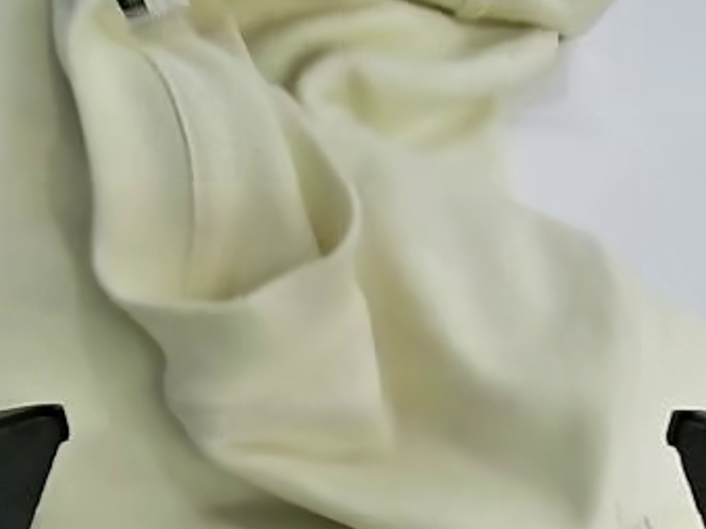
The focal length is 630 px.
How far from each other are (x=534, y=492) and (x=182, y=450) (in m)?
0.07

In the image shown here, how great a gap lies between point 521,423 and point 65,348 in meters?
0.09

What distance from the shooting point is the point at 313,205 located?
0.443 ft

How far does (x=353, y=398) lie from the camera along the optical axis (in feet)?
0.38

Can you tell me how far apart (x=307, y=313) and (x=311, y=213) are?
32 millimetres

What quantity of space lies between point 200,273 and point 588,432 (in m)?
0.08

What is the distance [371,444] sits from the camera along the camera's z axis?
12.1 centimetres

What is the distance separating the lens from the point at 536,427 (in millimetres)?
115

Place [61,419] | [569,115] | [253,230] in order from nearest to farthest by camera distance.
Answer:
[61,419], [253,230], [569,115]

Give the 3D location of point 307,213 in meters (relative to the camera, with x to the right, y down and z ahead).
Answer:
(-0.009, -0.010, 0.132)

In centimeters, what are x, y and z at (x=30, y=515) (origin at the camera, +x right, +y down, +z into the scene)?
(-4.5, 3.5, 8.5)

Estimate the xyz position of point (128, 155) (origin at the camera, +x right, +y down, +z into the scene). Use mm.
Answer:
(-38, -18, 114)

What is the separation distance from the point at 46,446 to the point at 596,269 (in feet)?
0.35

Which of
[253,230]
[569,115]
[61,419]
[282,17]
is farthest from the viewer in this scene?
[569,115]

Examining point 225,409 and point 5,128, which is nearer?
point 225,409

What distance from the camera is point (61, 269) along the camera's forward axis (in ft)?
0.42

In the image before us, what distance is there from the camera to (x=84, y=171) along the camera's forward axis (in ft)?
0.46

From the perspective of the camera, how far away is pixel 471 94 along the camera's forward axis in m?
0.21

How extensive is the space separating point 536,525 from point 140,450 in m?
0.07

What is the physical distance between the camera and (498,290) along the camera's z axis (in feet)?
0.45

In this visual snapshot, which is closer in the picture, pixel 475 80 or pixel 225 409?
pixel 225 409

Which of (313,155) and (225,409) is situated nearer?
(225,409)

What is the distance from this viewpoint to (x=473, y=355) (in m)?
0.13
